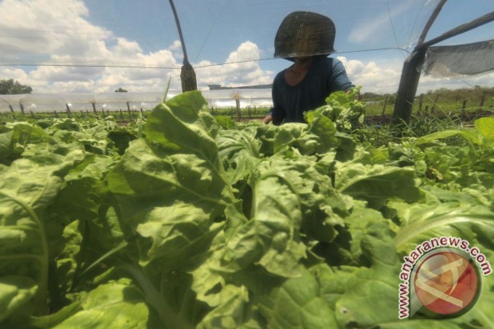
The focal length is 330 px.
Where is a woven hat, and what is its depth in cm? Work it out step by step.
Position in the image: (304, 35)
Edge pixels: (274, 42), (335, 28)
Span in pixels = sqrt((335 - 274)^2 + (42 - 28)^2) = 63 px
Real span ≈ 36.4 cm
Depth = focal length * real span / span in pixels = 330 * 36.4 / 63 = 190.7 cm
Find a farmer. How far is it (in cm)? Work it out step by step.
Position in the image: (306, 66)
Edge pixels: (294, 121), (315, 13)
Span in pixels = sqrt((315 - 294)^2 + (121 - 13)^2) = 110 px
Real span ≈ 60.3 cm
Depth = focal length * real span / span in pixels = 330 * 60.3 / 110 = 180.9 cm
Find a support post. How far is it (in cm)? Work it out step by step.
Position in the image: (408, 85)
Edge pixels: (399, 119), (419, 49)
Span in pixels = sqrt((419 - 399)^2 + (119 - 49)^2) = 73 px
Real span ≈ 51.9 cm
Depth = focal length * real span / span in pixels = 330 * 51.9 / 73 = 234.6 cm
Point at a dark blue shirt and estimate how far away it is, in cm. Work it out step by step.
Position in the image: (307, 90)
Edge pixels: (271, 113), (343, 66)
Span in pixels = sqrt((343 - 271)^2 + (113 - 66)^2) = 86 px
Real span ≈ 44.1 cm
Depth = focal length * real span / span in pixels = 330 * 44.1 / 86 = 169.2 cm
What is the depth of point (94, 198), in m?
0.651
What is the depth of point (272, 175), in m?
0.601
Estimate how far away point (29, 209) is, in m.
0.591
